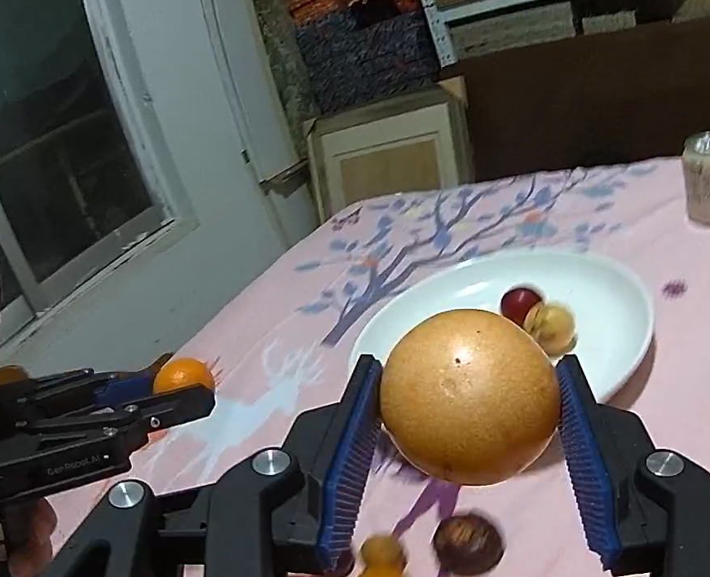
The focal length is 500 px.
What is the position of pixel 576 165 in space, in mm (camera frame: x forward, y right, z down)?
(1315, 633, -356)

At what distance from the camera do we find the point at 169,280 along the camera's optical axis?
5.014 feet

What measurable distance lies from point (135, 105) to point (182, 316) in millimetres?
683

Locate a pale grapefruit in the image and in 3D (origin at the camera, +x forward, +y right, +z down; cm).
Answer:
(468,396), at (9.8, 2.2, 2.2)

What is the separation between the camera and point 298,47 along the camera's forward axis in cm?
180.2

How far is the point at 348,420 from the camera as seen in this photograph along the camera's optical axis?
93 mm

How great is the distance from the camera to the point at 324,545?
66mm

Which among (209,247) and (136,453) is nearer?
(136,453)

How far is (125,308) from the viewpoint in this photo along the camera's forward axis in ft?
4.64

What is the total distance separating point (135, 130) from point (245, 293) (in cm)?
105.3

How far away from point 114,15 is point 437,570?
5.477 feet

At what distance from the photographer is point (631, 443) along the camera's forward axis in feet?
0.24

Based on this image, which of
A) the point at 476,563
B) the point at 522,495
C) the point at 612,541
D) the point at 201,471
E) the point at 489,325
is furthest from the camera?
the point at 201,471

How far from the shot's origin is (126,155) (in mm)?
1490

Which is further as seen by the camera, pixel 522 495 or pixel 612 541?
pixel 522 495

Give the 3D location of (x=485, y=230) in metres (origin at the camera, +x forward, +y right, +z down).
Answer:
(0.646, 0.172, -0.077)

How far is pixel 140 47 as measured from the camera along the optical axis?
136.9cm

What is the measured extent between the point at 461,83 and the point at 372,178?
1.459 feet
